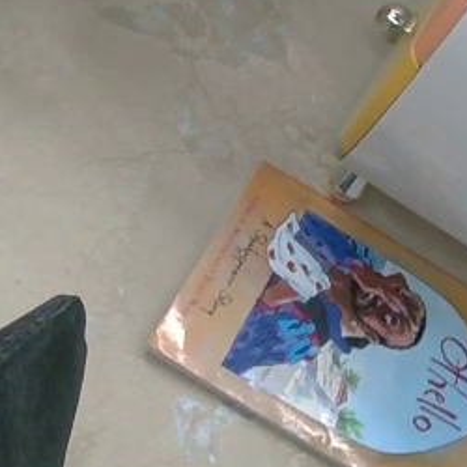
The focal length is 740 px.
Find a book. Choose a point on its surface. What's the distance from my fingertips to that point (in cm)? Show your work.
Where the fingertips would meet: at (273, 302), depth ~ 15.0 cm
Book: at (327, 331), depth ~ 40.4 cm
Forward = object depth - fingertip depth = 40.4 - 15.0 = 25.4 cm
Right of the fingertips ~ 2.8 cm
Down from the fingertips ~ 4.3 cm
Total distance = sqrt(forward**2 + right**2 + down**2) = sqrt(25.4**2 + 2.8**2 + 4.3**2) = 25.9 cm
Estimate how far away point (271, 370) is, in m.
0.388
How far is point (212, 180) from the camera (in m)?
0.426
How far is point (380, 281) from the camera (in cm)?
42.3
